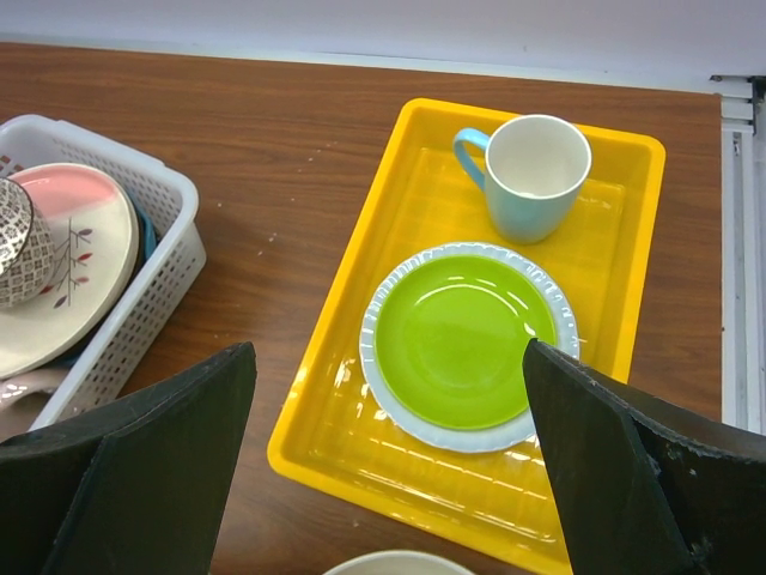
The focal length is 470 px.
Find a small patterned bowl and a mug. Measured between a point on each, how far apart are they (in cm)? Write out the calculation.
Small patterned bowl: at (25, 232), depth ≈ 33.9 cm
Mug: at (539, 158), depth ≈ 41.0 cm
Difference across the image ≈ 40.2 cm
Depth difference = 41.0 − 33.9 = 7.1 cm
Total distance = √(difference across the image² + depth difference²) = √(40.2² + 7.1²) = 40.8 cm
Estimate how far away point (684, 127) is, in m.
0.489
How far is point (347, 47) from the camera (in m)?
0.598
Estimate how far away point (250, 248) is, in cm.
50.6
